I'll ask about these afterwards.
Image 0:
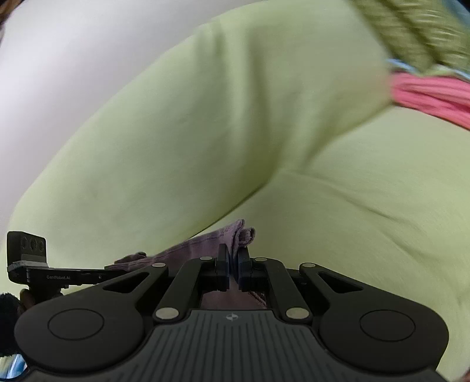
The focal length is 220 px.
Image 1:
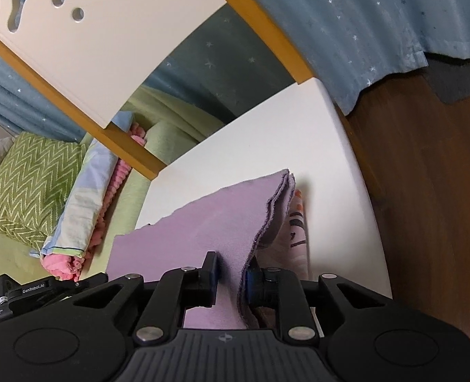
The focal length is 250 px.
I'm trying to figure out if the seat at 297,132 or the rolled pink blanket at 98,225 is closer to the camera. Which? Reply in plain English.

The nearer one is the seat.

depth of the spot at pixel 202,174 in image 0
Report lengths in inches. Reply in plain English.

The camera is 20.6 in from the spot at pixel 202,174 in image 0.

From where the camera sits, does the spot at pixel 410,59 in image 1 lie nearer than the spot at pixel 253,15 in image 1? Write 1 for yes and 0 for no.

0

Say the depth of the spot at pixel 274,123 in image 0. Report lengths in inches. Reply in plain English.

Roughly 20.2 in from the viewpoint.

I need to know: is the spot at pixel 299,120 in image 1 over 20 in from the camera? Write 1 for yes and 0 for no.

0

